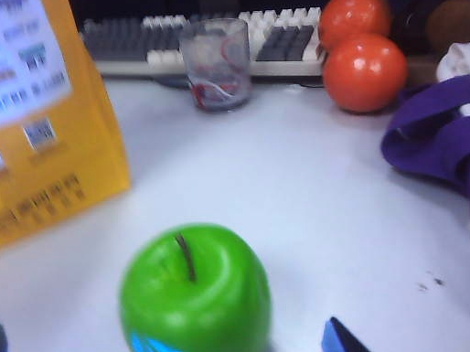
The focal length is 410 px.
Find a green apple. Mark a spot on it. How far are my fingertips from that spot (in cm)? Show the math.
Where the fingertips would meet: pixel (164, 325), depth ~ 9.6 cm
Green apple: pixel (194, 302), depth ~ 18.5 cm
Ahead = object depth - fingertip depth = 18.5 - 9.6 = 8.9 cm
Right of the fingertips ~ 0.5 cm
Down from the fingertips ~ 2.5 cm
Total distance = sqrt(ahead**2 + right**2 + down**2) = sqrt(8.9**2 + 0.5**2 + 2.5**2) = 9.3 cm
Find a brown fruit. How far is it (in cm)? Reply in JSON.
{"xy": [457, 23], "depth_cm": 38.9}
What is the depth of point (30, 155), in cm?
31.2
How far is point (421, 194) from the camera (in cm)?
32.2
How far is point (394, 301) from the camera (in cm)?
25.1
